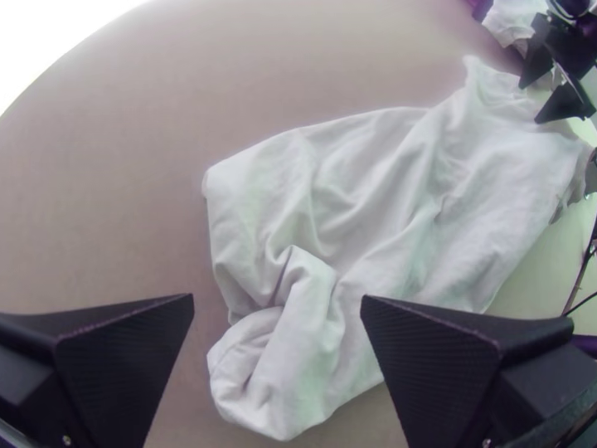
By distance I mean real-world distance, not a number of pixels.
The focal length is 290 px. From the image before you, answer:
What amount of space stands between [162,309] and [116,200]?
0.211 metres

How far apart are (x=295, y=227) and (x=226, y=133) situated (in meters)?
0.122

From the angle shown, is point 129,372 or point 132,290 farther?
point 132,290

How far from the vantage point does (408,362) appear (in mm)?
75

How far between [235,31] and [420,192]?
286 mm

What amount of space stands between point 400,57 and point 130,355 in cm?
39.7

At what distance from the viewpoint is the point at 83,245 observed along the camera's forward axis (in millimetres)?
223

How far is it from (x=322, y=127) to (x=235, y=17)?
0.691 ft

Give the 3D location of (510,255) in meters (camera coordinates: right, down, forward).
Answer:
(0.208, 0.029, 0.222)

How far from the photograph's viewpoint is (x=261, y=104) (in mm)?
272

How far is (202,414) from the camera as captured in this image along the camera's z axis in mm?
206

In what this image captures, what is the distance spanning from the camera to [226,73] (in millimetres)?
277

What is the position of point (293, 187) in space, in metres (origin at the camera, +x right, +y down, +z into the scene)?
(-0.004, -0.028, 0.221)

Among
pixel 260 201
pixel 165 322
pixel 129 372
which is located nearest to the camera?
pixel 129 372

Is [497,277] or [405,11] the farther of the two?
[405,11]

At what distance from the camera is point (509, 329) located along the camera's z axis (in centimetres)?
4.9

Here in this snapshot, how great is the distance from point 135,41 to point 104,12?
0.146 m

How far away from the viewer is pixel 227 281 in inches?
8.28

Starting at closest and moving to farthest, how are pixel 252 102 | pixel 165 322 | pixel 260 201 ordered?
pixel 165 322, pixel 260 201, pixel 252 102

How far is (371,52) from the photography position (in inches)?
12.05

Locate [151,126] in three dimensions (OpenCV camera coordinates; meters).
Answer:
(-0.150, -0.102, 0.255)

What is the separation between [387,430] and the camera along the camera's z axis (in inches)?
8.69

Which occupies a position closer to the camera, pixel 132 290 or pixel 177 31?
pixel 132 290
